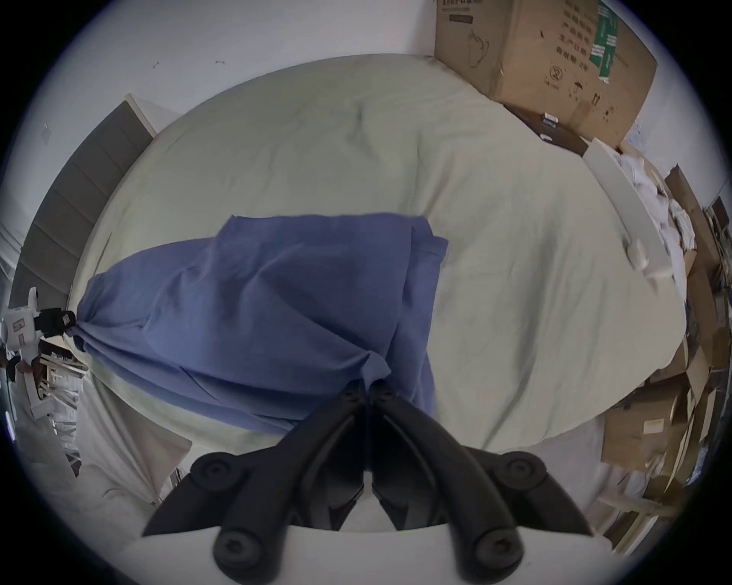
1. Is the surface at [433, 165] set back farther from the camera than the surface at [288, 414]?
1) No
2) Yes
2) Yes
2. The surface at [214, 246] closer than the surface at [439, 474]?
1) No
2) Yes
1) No
3. What depth would a depth sensor at the camera report for the surface at [362, 213]?
1) 74.2 centimeters
2) 37.5 centimeters
3) 19.0 centimeters
3) 19.0 centimeters
4. Does the camera see the surface at [260, 470] from a shorter distance than the surface at [514, 277]?
1) Yes
2) No
1) Yes
